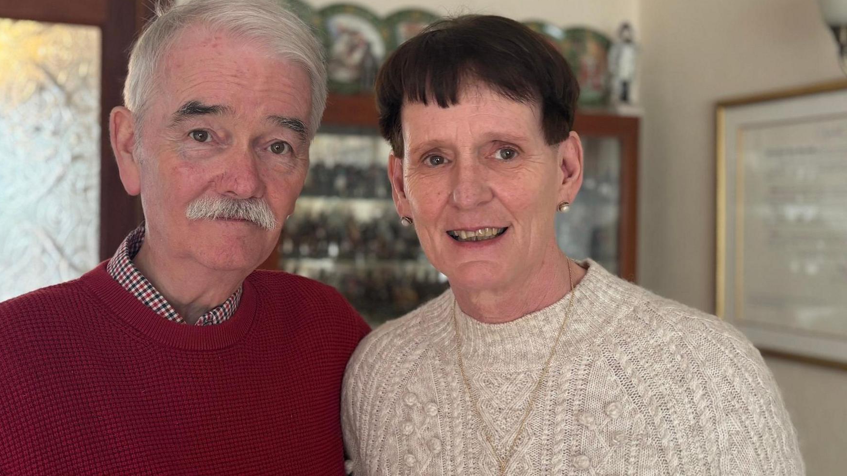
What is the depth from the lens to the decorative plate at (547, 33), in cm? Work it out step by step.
Edges: (522, 20), (563, 50)
Real size across the line of sight ≈ 22.6 cm
Size in the image = √((563 - 522)² + (50 - 20)²) = 51 px
Focal length ≈ 840 px
Distance = focal length · real size / size in the image = 840 · 22.6 / 51 = 372.2 cm
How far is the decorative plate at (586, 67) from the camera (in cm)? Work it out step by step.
Edges: (587, 27), (587, 106)
Real size across the line of sight ≈ 36.6 cm
Size in the image = 106 - 27 = 79 px
Distance = focal length · real size / size in the image = 840 · 36.6 / 79 = 389.2 cm
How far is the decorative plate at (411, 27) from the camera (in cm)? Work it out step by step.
Edges: (389, 48), (438, 15)
Real size across the line of sight ≈ 25.5 cm
Size in the image = √((438 - 389)² + (48 - 15)²) = 59 px
Distance = focal length · real size / size in the image = 840 · 25.5 / 59 = 363.1 cm
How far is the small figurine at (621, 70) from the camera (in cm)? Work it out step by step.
Edges: (623, 22), (623, 107)
Real size across the line of sight ≈ 39.0 cm
Size in the image = 107 - 22 = 85 px
Distance = focal length · real size / size in the image = 840 · 39.0 / 85 = 385.4 cm
